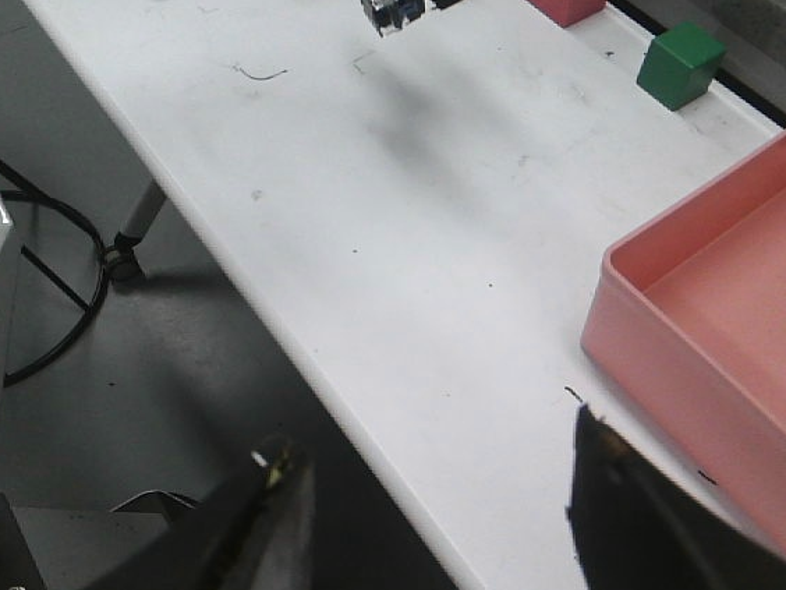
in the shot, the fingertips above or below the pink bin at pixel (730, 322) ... below
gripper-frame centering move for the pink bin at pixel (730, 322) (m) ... 0.22 right, 0.12 down
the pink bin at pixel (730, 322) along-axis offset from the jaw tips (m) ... 0.36
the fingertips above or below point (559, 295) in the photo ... below
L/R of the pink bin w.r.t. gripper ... right
